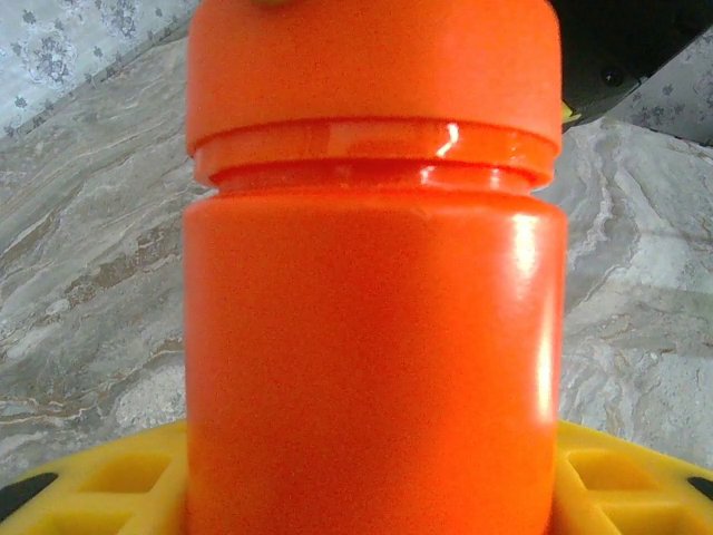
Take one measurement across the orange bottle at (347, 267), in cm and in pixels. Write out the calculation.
True size ≈ 5.0 cm
Edges: (185, 267), (563, 267)
Apparent size = 563 − 185 = 378 px
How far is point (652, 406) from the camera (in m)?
0.330
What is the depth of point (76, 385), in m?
0.317
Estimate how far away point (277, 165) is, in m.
0.053
